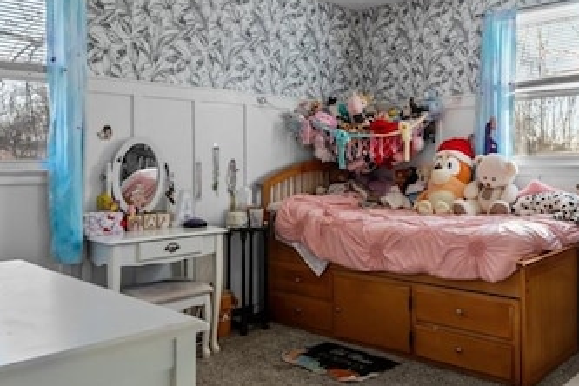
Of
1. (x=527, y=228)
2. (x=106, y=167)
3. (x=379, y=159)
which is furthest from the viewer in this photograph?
(x=379, y=159)

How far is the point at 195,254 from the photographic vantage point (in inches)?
141

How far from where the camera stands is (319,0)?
474 cm

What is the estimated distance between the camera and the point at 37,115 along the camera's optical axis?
341 centimetres

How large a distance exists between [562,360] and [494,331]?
24.2 inches

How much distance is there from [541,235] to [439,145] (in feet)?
5.08

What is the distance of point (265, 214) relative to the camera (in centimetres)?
420

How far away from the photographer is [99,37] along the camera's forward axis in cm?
356

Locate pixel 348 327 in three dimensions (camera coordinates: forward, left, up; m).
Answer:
(3.64, -0.39, -0.86)

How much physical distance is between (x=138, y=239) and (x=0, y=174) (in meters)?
0.77

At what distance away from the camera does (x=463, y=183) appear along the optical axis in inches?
154

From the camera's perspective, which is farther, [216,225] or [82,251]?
[216,225]

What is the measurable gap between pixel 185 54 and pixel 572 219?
2.74 meters

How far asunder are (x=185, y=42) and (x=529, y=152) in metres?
2.53

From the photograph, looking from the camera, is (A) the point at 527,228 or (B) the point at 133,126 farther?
(B) the point at 133,126

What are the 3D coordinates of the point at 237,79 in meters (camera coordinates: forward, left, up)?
(4.23, 0.36, 0.83)

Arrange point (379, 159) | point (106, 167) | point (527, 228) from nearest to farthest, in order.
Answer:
point (527, 228) < point (106, 167) < point (379, 159)

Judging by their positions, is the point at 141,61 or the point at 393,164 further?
the point at 393,164

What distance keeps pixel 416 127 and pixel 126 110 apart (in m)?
2.06

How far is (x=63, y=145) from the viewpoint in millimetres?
3353

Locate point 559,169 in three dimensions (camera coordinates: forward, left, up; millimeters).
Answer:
(3751, -1890, 164)

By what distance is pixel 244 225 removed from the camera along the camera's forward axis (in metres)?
4.04

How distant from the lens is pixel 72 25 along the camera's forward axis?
3378 millimetres
